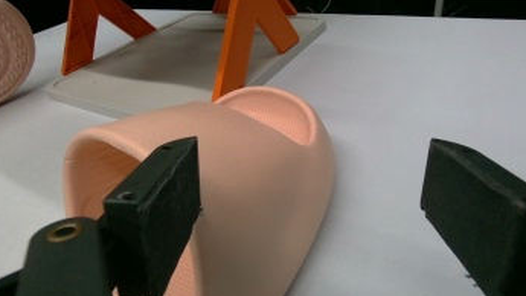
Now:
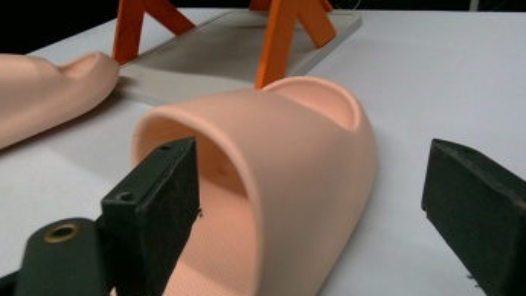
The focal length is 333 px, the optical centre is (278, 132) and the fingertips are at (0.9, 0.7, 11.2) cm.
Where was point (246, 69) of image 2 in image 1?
[206, 76]
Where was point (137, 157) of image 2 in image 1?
[70, 180]
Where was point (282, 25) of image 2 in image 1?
[241, 31]
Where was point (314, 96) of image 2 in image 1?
[270, 109]
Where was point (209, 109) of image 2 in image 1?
[147, 129]
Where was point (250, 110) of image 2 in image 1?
[194, 129]
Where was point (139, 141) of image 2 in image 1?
[71, 164]
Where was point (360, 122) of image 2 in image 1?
[316, 136]
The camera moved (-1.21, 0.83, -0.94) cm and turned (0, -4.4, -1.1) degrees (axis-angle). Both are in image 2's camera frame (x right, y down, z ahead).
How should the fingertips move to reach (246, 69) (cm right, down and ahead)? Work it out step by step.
Match in image 1: (206, 76)
Lens distortion: small
Corrected for the turn = (206, 76) rotated by (0, 4.4, 1.1) degrees = (233, 76)
Parallax in x = 233 - 246 = -13 px
Pixels from centre = 233 - 278 = -45 px
Depth = (focal length * move right - pixels from centre * move ahead) / parallax = (333 * (-1.21) - (-45) * (-0.94)) / (-13) = (-402.93 - 42.3) / (-13) = -445.23 / (-13) = 34.2 cm
Right of the camera = (x - centre x) * depth / focal length = (246 - 278) * 34.2 / 333 = -3.3 cm
Down from the camera = (y - centre y) * depth / focal length = (69 - 132) * 34.2 / 333 = -6.5 cm
Offset = (right, down, depth) - fingertips = (-3.3, -6.5, 34.2) - (0.9, 0.7, 11.2) = (-4.2, -7.2, 23.0) cm
Between the fingers? no
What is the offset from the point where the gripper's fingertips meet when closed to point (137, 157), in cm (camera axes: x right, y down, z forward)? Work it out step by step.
Match in image 1: (70, 180)
Lens distortion: small
Corrected for the turn = (70, 180) rotated by (0, 4.4, 1.1) degrees = (103, 174)
Parallax in x = 103 - 137 = -34 px
Pixels from centre = 103 - 278 = -175 px
Depth = (focal length * move right - pixels from centre * move ahead) / parallax = (333 * (-1.21) - (-175) * (-0.94)) / (-34) = (-402.93 - 164.5) / (-34) = -567.43 / (-34) = 16.7 cm
Right of the camera = (x - centre x) * depth / focal length = (137 - 278) * 16.7 / 333 = -7.1 cm
Down from the camera = (y - centre y) * depth / focal length = (157 - 132) * 16.7 / 333 = 1.3 cm
Offset = (right, down, depth) - fingertips = (-7.1, 1.3, 16.7) - (0.9, 0.7, 11.2) = (-8.0, 0.6, 5.5) cm
Between the fingers? no
